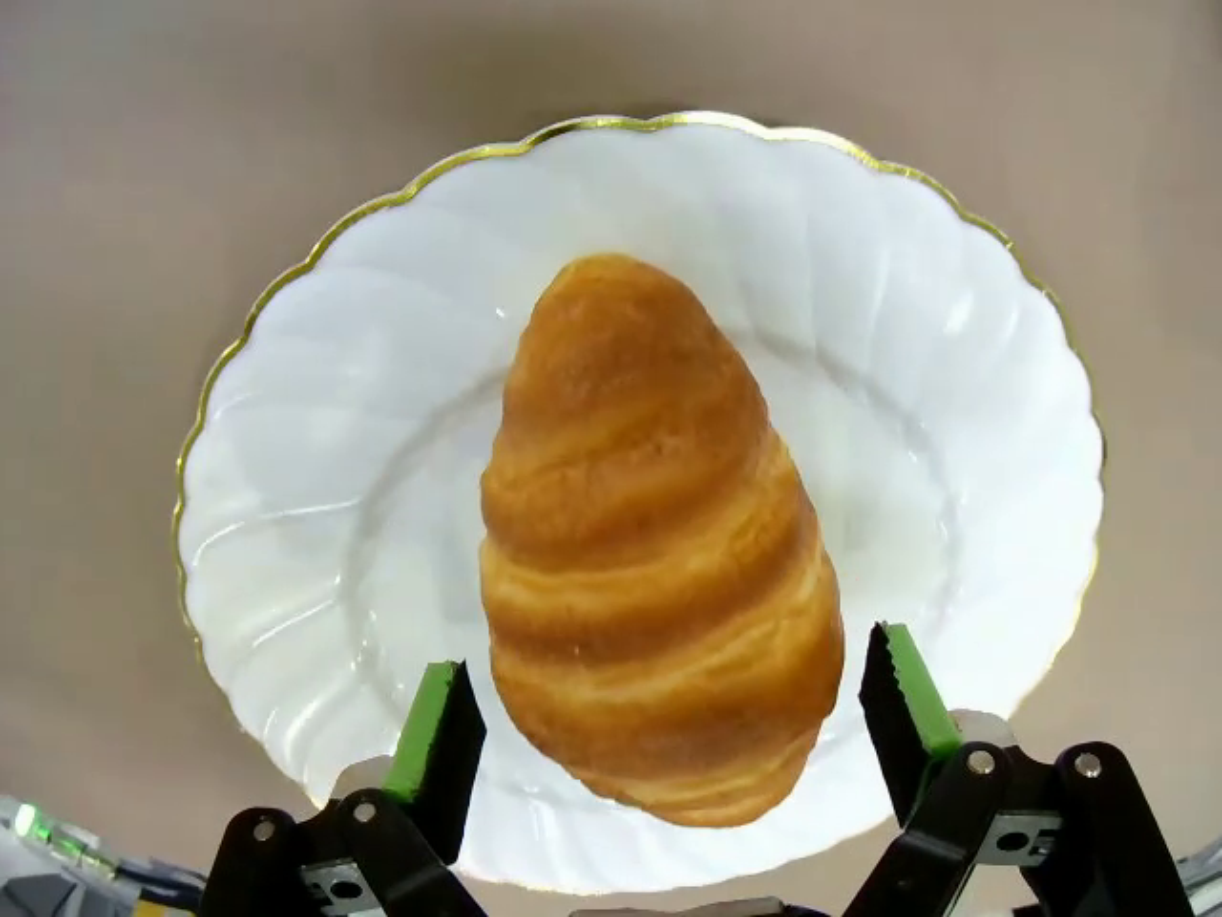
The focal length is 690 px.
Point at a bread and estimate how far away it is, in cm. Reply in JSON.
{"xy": [659, 577], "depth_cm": 10.5}
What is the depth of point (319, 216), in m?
0.113
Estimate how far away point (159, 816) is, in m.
0.208
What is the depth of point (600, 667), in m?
0.110
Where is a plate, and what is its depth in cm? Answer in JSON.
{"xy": [913, 363], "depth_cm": 12.3}
